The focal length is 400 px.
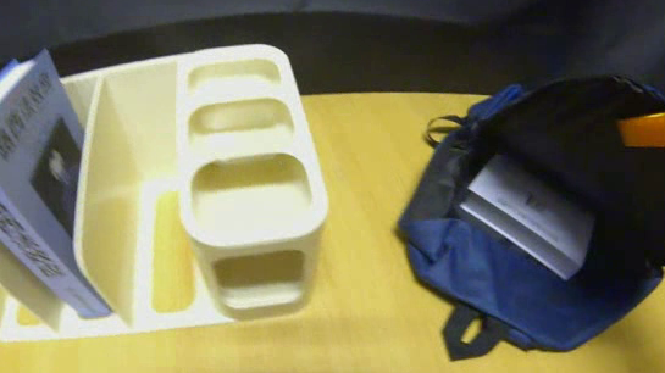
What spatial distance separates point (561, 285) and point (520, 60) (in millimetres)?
402

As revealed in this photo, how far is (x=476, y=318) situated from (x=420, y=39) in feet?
1.499

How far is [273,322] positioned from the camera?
0.329 metres

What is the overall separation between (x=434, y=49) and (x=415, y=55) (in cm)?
3.5

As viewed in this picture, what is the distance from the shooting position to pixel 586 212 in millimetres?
396

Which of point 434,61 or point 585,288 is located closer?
point 585,288

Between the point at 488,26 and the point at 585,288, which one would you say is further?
the point at 488,26

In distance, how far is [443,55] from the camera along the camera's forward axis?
1.882 ft

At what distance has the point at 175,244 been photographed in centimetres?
38.0

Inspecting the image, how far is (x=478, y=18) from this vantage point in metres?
0.507

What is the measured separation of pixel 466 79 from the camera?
1.991 feet

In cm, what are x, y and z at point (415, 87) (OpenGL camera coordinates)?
(14.4, 19.7, -63.7)

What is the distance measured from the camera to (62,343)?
0.279 metres

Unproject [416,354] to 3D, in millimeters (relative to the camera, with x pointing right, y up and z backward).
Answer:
(84, -172, -324)

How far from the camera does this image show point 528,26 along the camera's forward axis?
1.626 ft

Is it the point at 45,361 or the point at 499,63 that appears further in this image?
the point at 499,63

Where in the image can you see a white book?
(530, 215)

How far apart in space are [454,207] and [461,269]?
78mm
